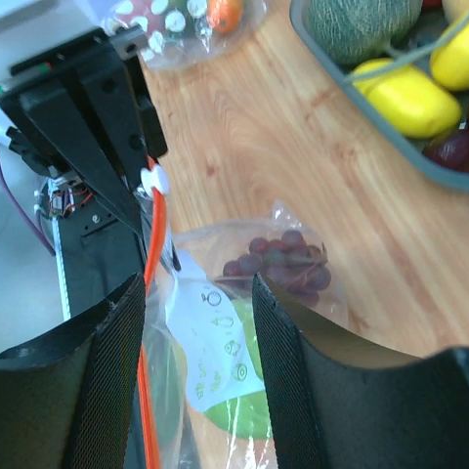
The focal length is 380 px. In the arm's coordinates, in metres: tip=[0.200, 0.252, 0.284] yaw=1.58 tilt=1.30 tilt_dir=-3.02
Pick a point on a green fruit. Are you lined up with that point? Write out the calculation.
Green fruit: at (355, 29)
Going straight down, the gripper lands at: (301, 353)
Offset right in the picture ≈ 0.102 m
Offset up in the picture ≈ 0.317 m
Picture right, in the arm's axes = (cos(yaw), sin(yaw)) = (cos(1.58), sin(1.58)) = (-0.009, 1.000)
Picture up, in the arm's axes = (-sin(yaw), cos(yaw)) = (-1.000, -0.009)
Move = offset right × picture right + offset up × picture up = 0.102 × (-0.009, 1.000) + 0.317 × (-1.000, -0.009) = (-0.318, 0.099) m
Goal = tip + move = (0.200, 0.252) + (-0.318, 0.099) = (-0.118, 0.351) m
Distance to move = √((-0.318)² + 0.099²) = 0.333 m
Lined up (within 0.02 m)? 0.333 ≥ 0.02, so no
